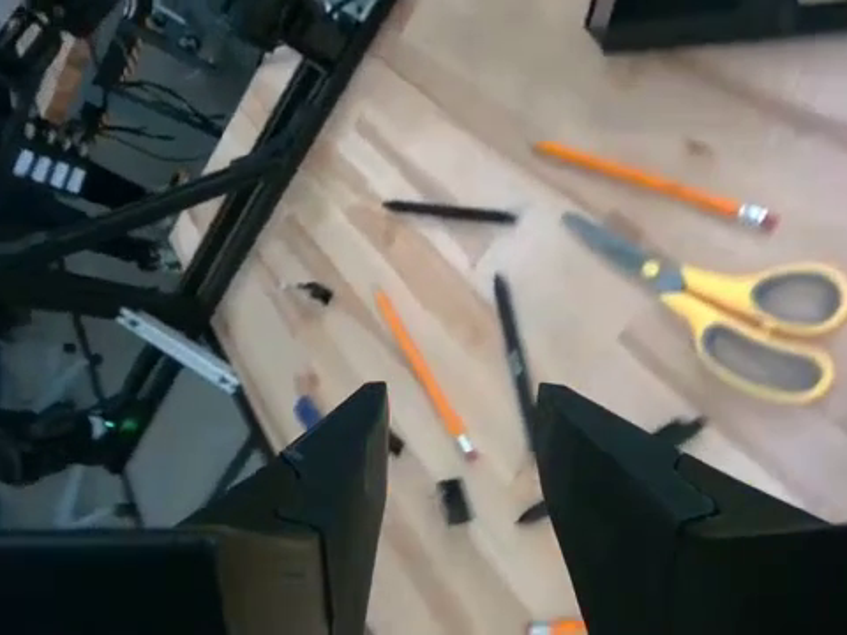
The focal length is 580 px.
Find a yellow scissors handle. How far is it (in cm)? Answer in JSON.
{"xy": [782, 371], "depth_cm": 31.6}
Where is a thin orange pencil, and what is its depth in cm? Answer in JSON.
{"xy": [452, 422], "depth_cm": 45.3}
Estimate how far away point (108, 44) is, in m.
1.381
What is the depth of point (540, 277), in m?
0.426
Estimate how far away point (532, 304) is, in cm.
42.6
